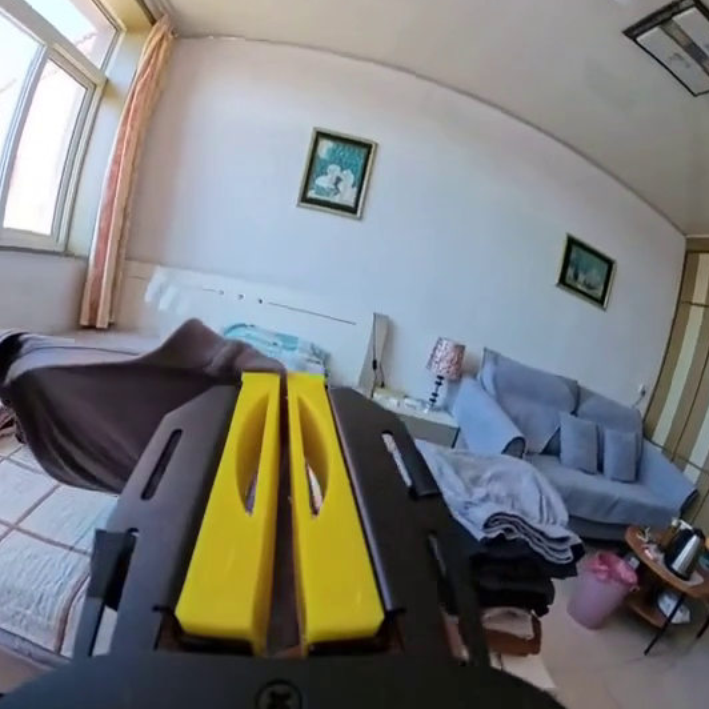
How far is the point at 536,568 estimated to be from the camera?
0.625 metres

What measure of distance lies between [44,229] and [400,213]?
2540 mm

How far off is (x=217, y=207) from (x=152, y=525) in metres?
2.920

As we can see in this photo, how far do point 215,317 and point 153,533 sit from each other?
2.776 metres

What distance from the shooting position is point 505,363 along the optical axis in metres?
2.830

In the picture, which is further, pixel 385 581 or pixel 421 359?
pixel 421 359

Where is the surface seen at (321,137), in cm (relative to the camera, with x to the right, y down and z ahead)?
(-18.7, -164.7, 263.0)

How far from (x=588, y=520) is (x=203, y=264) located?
3495mm

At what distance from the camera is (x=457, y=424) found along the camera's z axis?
2655 mm

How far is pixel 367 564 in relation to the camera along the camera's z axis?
0.063m

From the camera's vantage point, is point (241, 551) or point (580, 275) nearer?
point (241, 551)

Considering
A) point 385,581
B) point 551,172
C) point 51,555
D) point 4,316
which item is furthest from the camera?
point 551,172

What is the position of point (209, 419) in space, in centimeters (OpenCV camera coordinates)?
(-3.7, 1.6, 9.1)

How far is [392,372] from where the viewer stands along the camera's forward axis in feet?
9.669

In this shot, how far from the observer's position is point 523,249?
3001 mm

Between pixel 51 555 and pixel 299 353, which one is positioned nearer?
pixel 51 555

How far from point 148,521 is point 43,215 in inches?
110.82

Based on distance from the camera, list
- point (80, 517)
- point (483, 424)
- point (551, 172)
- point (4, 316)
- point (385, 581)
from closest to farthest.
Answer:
point (385, 581) → point (80, 517) → point (4, 316) → point (483, 424) → point (551, 172)

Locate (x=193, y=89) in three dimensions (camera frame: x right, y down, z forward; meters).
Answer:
(-1.117, -2.118, 2.380)

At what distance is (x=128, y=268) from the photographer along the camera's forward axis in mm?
2489

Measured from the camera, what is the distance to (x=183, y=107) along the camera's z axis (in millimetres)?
2387

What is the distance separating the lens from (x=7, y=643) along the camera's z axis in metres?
0.327

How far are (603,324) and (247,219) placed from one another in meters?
3.244
